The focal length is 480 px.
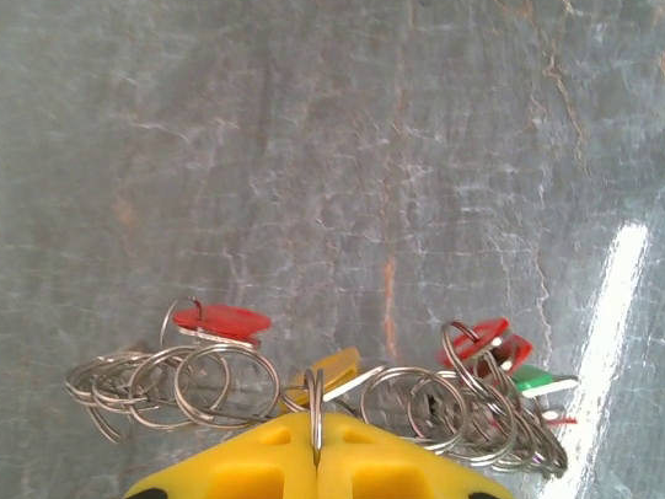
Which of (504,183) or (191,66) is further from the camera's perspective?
(191,66)

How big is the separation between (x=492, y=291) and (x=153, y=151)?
226 mm

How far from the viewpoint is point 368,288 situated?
27.7cm

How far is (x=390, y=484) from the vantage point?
0.073 metres

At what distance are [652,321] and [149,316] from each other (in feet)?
0.914

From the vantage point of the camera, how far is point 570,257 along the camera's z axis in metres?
0.273

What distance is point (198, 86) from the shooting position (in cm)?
31.9

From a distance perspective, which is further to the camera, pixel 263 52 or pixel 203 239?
pixel 263 52

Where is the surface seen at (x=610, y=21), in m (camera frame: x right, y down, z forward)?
(0.173, -0.142, 0.309)

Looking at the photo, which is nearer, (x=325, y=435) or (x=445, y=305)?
(x=325, y=435)

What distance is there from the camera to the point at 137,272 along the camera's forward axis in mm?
289

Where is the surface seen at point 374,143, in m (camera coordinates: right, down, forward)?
(0.025, -0.065, 0.299)

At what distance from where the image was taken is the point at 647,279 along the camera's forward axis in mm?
267

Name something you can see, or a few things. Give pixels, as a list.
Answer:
- keys [220,321]

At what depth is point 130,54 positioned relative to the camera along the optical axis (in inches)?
12.98

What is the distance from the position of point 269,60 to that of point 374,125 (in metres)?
0.085

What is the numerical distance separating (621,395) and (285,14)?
30.6cm

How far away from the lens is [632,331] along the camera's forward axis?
261 millimetres
